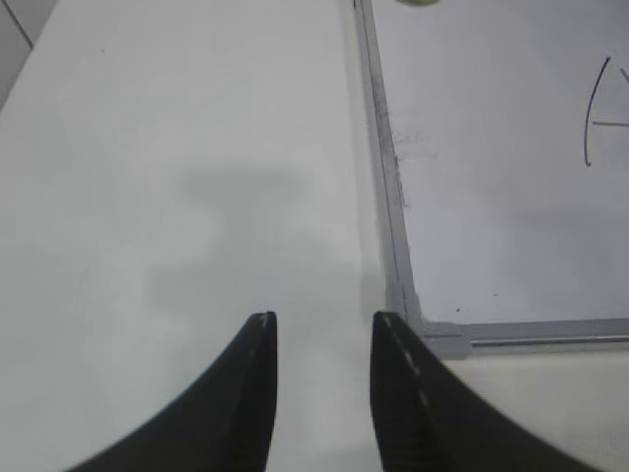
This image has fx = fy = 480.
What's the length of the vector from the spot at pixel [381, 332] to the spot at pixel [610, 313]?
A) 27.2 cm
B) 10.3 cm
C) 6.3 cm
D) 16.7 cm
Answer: A)
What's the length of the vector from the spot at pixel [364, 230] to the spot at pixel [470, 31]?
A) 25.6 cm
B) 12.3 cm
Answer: A)
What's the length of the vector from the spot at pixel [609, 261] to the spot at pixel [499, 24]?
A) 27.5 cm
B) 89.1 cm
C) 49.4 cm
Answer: A)
